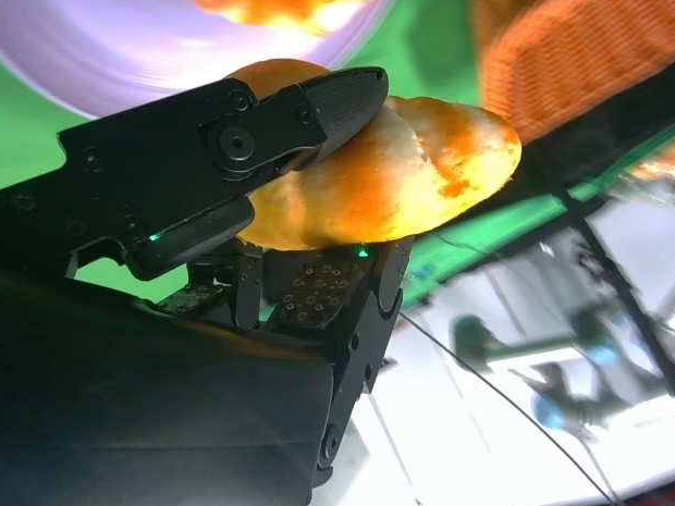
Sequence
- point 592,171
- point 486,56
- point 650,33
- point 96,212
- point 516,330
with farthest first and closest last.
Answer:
point 516,330
point 592,171
point 650,33
point 486,56
point 96,212

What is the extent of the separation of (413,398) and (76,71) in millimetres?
1768

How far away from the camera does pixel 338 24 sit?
24.3 cm

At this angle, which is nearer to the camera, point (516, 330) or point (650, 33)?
point (650, 33)

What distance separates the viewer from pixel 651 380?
4.398 feet

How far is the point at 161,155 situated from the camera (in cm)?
7.2

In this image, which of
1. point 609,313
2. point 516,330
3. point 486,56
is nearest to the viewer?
point 486,56

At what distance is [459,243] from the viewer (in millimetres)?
794

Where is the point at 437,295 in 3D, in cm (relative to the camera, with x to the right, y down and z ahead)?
(41.2, 17.6, 174.4)

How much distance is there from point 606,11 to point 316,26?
0.881 feet

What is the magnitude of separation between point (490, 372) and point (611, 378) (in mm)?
448

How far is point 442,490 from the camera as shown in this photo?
1727 millimetres

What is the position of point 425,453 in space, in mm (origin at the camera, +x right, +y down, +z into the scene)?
(364, 833, 1744)

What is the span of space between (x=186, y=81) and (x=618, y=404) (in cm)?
160.6

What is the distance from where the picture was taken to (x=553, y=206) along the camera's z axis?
0.848 m

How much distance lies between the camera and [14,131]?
0.225 meters

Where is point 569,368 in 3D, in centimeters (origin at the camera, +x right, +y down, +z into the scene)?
(80.9, 40.2, 145.1)

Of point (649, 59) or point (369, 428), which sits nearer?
point (649, 59)

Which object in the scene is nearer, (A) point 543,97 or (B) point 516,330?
(A) point 543,97

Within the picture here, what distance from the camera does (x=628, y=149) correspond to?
28.25 inches

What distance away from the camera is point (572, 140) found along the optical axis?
73.3 cm

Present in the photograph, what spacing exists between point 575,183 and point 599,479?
131.9 cm

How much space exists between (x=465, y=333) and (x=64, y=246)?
137.6 cm
